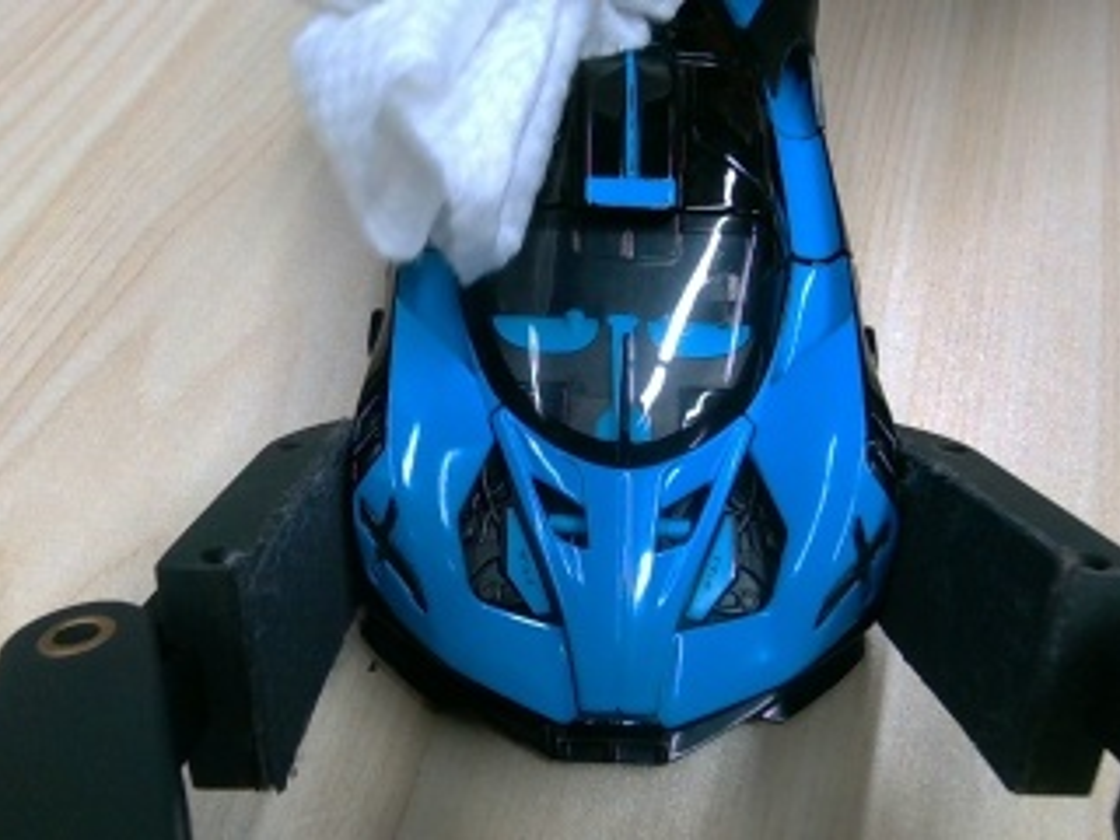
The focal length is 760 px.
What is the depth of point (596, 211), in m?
0.09
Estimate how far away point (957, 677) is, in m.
0.07
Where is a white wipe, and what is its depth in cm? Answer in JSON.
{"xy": [432, 78], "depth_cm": 8.3}
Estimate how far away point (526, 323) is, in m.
0.09
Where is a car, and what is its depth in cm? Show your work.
Position in the image: (621, 449)
Edges: (556, 140), (673, 756)
Size in pixels = √((673 - 556)² + (756 - 140)²) = 627 px
Real size ≈ 7.1 cm
Depth = focal length × real size / size in pixels = 760 × 7.1 / 627 = 8.6 cm
